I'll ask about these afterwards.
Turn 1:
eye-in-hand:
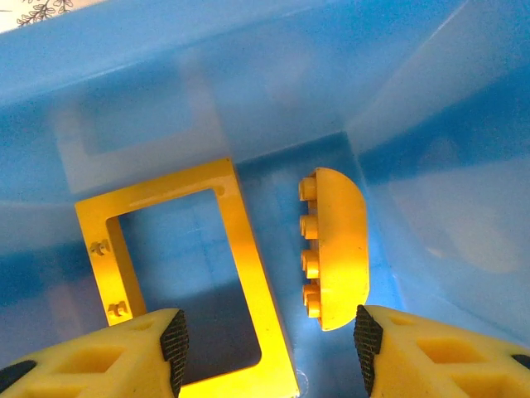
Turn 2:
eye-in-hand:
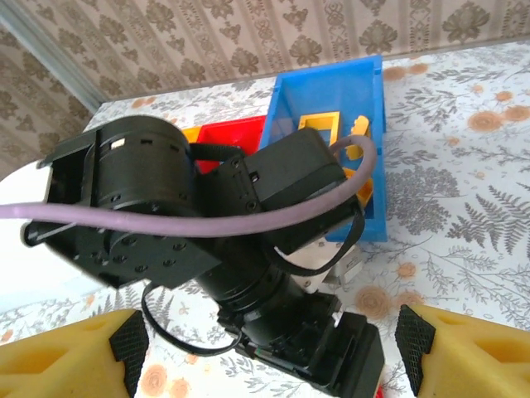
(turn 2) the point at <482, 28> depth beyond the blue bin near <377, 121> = 0.170 meters
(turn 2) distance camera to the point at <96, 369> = 0.068 meters
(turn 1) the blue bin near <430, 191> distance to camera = 0.098 meters
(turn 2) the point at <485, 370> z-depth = 0.058 meters
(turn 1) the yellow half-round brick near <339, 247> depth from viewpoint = 0.123 meters
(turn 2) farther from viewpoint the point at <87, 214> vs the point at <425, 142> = the point at <425, 142>
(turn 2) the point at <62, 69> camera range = 0.842 meters
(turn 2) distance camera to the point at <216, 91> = 0.731 meters
